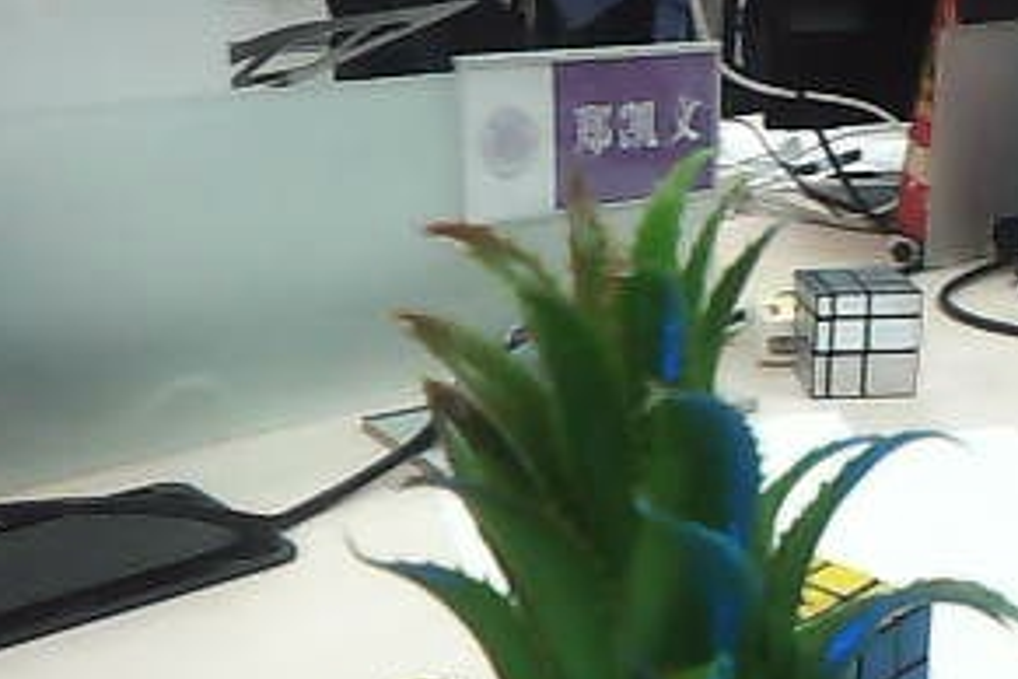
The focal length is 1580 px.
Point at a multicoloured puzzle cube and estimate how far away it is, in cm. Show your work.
Pixel: (855, 323)
Edge pixels: (795, 332), (921, 332)
Size in the image = 921 - 795 = 126 px
True size ~ 6.6 cm
Depth = focal length * true size / size in the image = 1580 * 6.6 / 126 = 82.8 cm
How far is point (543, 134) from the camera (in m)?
0.84
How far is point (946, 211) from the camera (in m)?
1.10
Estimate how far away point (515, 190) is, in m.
0.84
